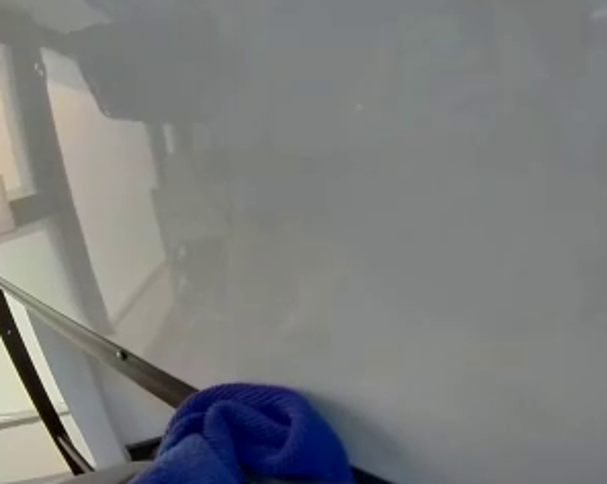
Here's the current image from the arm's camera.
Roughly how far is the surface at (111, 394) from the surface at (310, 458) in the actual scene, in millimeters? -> 958
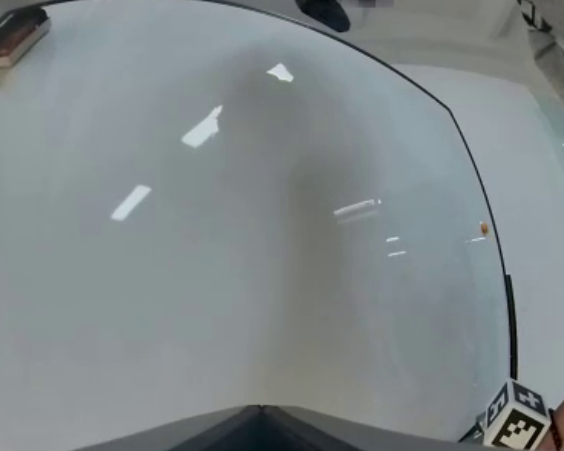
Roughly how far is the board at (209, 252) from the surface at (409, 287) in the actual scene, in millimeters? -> 286
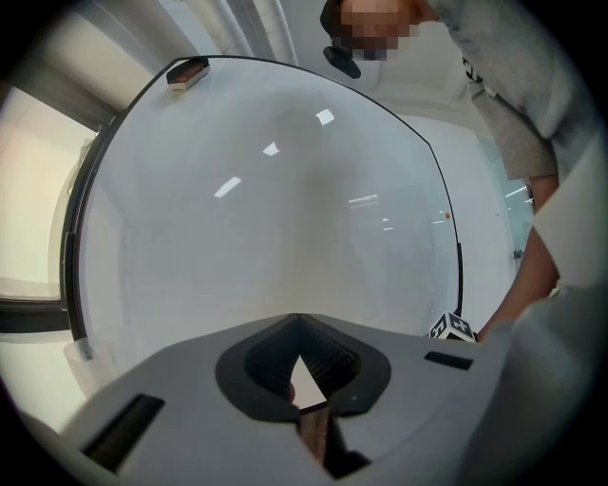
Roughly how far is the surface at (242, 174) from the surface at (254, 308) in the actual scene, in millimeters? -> 202
